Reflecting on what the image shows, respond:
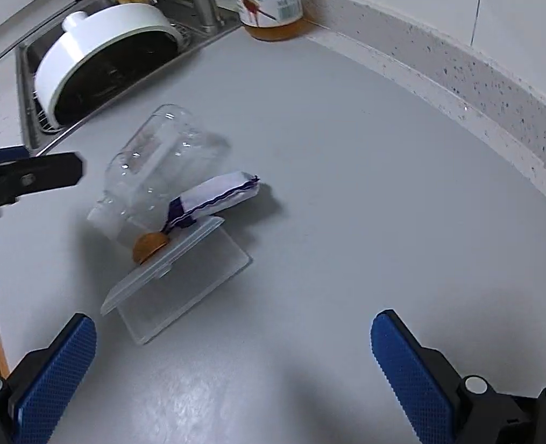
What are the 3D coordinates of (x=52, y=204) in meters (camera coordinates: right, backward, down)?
(-0.246, -0.314, -0.020)

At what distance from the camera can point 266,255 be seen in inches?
9.92

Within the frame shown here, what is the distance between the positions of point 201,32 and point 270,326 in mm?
454

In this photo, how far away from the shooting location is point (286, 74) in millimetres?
362

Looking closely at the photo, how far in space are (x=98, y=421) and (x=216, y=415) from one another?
0.322ft

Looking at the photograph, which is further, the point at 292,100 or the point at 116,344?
the point at 292,100

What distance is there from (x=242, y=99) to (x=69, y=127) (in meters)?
0.244

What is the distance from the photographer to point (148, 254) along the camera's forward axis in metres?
0.236

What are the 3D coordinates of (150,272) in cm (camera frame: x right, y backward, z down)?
(-8.2, -21.2, 3.4)

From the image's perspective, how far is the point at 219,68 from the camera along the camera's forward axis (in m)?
0.388

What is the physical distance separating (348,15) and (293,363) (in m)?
0.396

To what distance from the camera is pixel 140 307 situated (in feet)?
0.794

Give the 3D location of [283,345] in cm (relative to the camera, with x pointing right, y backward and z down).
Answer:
(0.9, -21.6, 8.4)

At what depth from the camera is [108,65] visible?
1.397ft

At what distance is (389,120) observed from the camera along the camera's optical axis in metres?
0.306

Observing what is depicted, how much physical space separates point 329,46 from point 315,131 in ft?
0.528

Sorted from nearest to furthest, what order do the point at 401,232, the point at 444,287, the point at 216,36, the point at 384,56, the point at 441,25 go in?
the point at 444,287, the point at 401,232, the point at 441,25, the point at 384,56, the point at 216,36

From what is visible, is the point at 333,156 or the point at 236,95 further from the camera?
the point at 236,95

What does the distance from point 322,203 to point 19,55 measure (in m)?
0.968

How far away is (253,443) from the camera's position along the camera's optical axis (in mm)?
184

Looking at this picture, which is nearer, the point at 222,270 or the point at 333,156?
the point at 222,270

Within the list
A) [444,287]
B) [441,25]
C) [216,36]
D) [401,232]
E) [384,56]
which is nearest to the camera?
[444,287]

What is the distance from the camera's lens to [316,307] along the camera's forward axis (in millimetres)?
228
